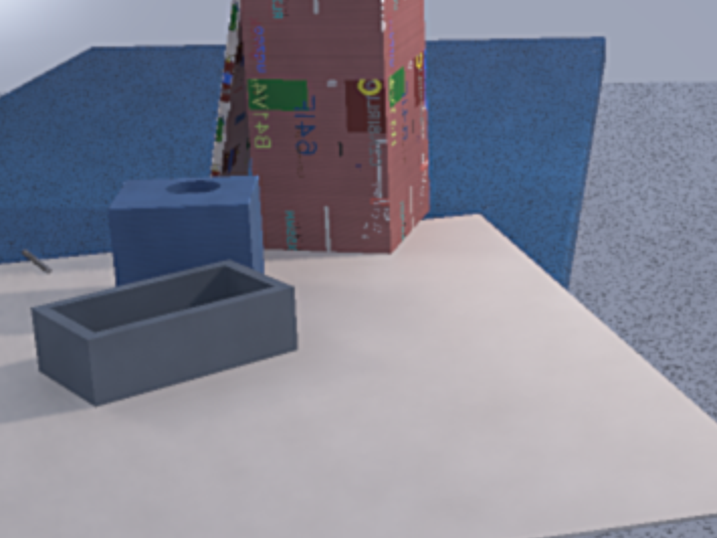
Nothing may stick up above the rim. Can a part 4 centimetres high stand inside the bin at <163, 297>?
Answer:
No
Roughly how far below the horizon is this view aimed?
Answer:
17 deg
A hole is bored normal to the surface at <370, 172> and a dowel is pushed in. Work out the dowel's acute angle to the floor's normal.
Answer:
90 deg
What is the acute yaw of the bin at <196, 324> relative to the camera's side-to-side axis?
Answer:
36 deg
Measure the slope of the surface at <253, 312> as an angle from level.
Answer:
90 deg
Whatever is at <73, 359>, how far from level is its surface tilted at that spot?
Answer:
90 deg
